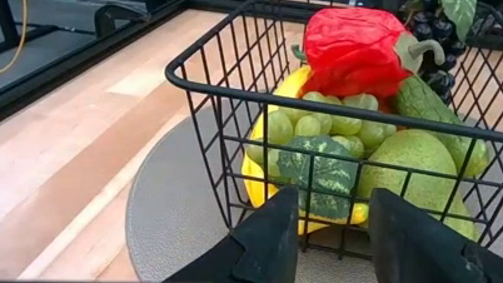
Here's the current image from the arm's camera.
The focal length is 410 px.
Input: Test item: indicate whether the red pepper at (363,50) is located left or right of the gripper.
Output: Right
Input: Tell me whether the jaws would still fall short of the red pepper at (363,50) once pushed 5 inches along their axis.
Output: Yes
